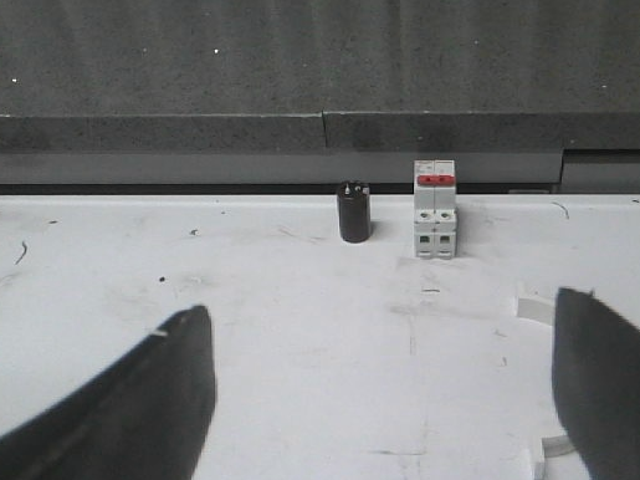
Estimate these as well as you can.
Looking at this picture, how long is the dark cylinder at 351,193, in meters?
0.057

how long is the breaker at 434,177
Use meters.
0.084

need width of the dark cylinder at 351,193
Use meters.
0.028

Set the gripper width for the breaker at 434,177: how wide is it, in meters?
0.035

